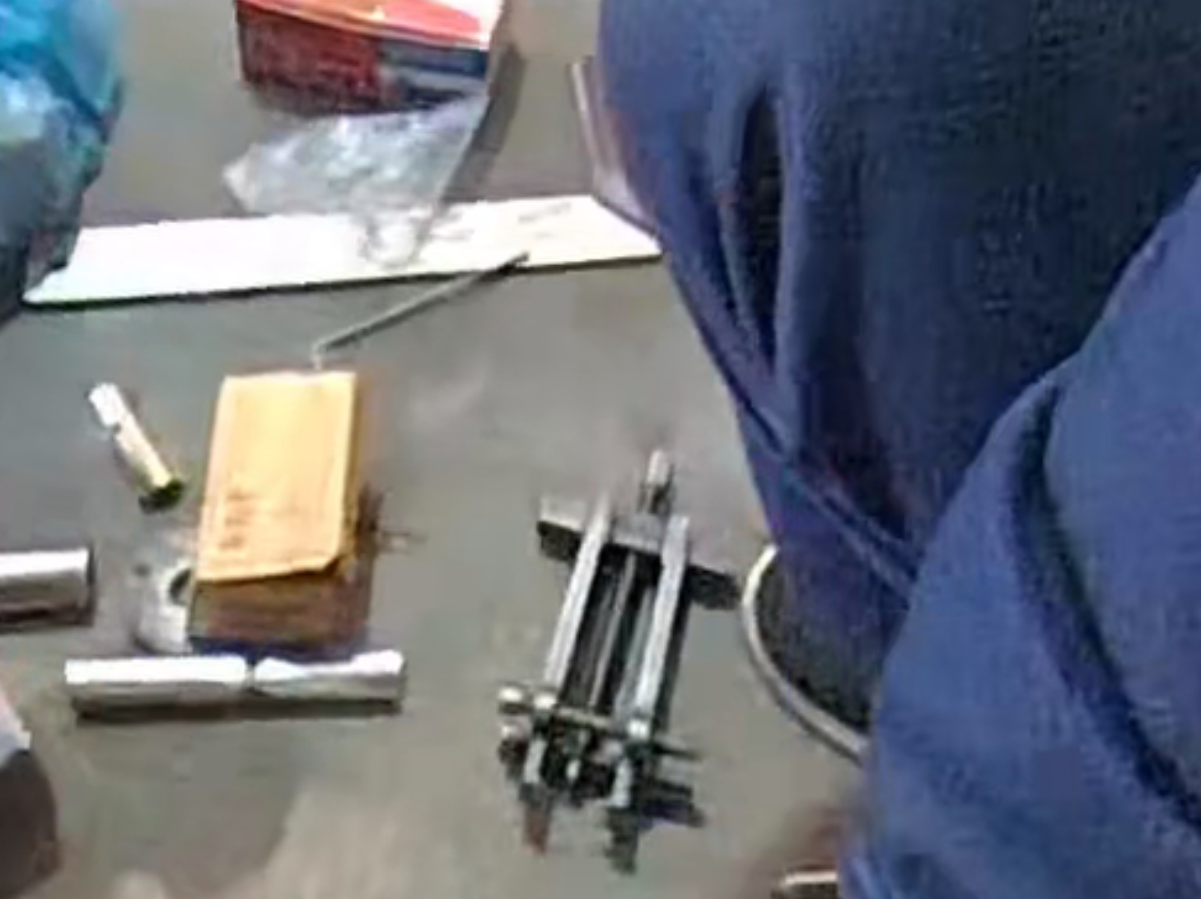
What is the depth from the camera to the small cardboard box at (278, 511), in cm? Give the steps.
Edges: (279, 371), (278, 652)
True size across the view ≈ 11.3 cm
Size in the image = sqrt((279 - 278)^2 + (652 - 371)^2) = 281 px
Focal length ≈ 1720 px
Depth = focal length * true size / size in the image = 1720 * 11.3 / 281 = 69.2 cm
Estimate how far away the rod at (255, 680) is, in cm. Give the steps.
Edges: (62, 688), (407, 677)
True size across the view ≈ 13.6 cm
Size in the image = sqrt((407 - 62)^2 + (688 - 677)^2) = 345 px
Depth = focal length * true size / size in the image = 1720 * 13.6 / 345 = 67.8 cm
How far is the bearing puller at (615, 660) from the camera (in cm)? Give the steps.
Edges: (667, 453), (609, 861)
True size across the view ≈ 16.5 cm
Size in the image = sqrt((667 - 609)^2 + (861 - 453)^2) = 412 px
Depth = focal length * true size / size in the image = 1720 * 16.5 / 412 = 68.9 cm
